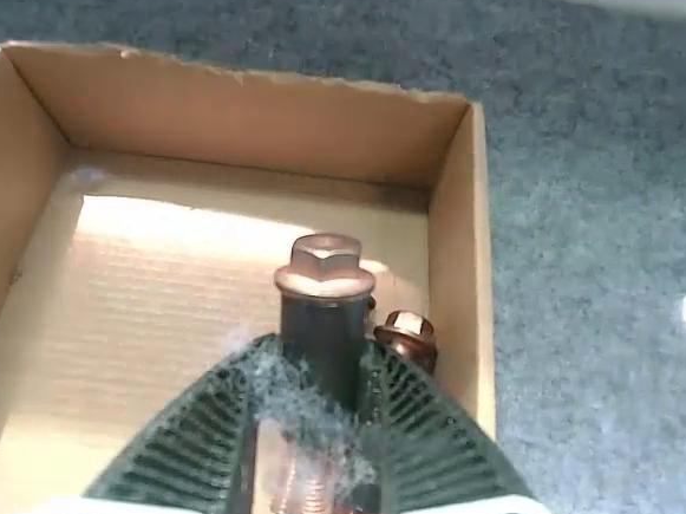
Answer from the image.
(1) what depth is the spot at pixel 10,4 at
Give it in inches. Reply in plain English.
Solution: The spot at pixel 10,4 lies at roughly 9.4 inches from the camera.
(2) Checking: how far is the spot at pixel 561,121 from my camera right now, in inches? Reply in plain English.
Solution: The camera sees the spot at pixel 561,121 at a depth of 9.1 inches.
(3) Distance of the spot at pixel 345,77 relative to the spot at pixel 561,121, in inches? Reply in plain English.
Solution: Measured in 3D, the distance from the spot at pixel 561,121 to the spot at pixel 345,77 is 3.8 inches.
(4) Determine the distance from the spot at pixel 10,4 to the spot at pixel 528,117. Give it in inches. Reply in plain English.
Solution: Going straight from the spot at pixel 10,4 to the spot at pixel 528,117 covers 9.3 inches.
